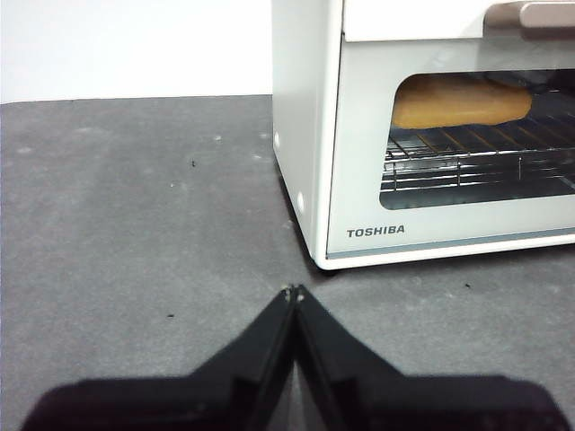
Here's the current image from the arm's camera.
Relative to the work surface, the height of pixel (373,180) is 93 millimetres.
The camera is 214 millimetres above the work surface.
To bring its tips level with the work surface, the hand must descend 122 millimetres.
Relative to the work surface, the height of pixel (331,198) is 83 millimetres.
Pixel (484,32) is 178 millimetres above the work surface.
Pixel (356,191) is 86 millimetres above the work surface.
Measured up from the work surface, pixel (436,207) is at 69 millimetres.
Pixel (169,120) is 0 millimetres above the work surface.
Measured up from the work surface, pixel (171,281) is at 0 millimetres.
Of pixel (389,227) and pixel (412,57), pixel (412,57) is higher.
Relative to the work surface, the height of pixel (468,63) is 162 millimetres.
